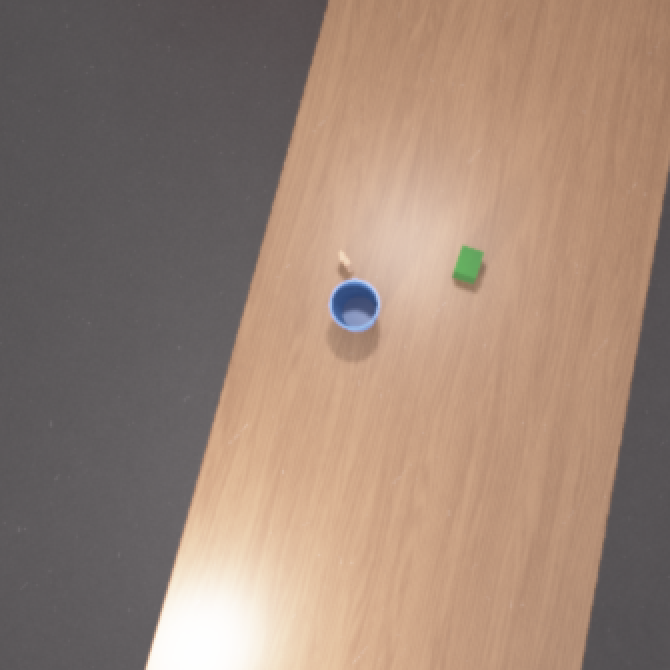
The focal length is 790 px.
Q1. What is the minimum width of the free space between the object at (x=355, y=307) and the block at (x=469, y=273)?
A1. Approx. 0.11 meters

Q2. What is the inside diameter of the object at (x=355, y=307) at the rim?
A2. Approx. 0.06 meters

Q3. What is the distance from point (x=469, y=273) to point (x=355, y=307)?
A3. Approx. 0.17 meters

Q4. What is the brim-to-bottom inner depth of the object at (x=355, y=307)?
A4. Approx. 0.08 meters

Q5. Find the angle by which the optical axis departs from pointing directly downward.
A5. Approx. 8 degrees

